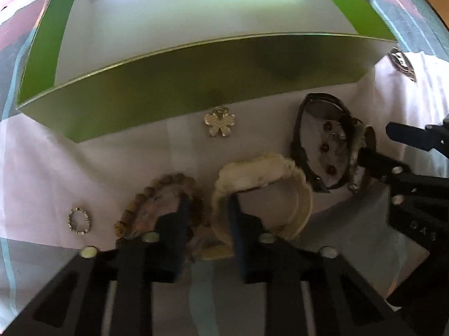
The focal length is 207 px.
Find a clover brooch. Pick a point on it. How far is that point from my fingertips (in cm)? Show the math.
Where the fingertips would meet: at (207, 201), depth ≈ 13.1 cm
Clover brooch: at (219, 124), depth ≈ 14.1 cm
Forward = object depth − fingertip depth = 14.1 − 13.1 = 1.0 cm
Right of the fingertips ≈ 0.9 cm
Down from the fingertips ≈ -5.1 cm
Distance = √(forward² + right² + down²) = √(1.0² + 0.9² + (-5.1)²) = 5.3 cm
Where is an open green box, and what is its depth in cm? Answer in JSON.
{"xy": [174, 75], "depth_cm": 10.0}
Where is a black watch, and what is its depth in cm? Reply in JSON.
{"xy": [311, 142], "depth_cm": 14.8}
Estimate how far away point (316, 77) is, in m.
0.141
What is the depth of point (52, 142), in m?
0.143
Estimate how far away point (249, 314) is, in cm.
11.3
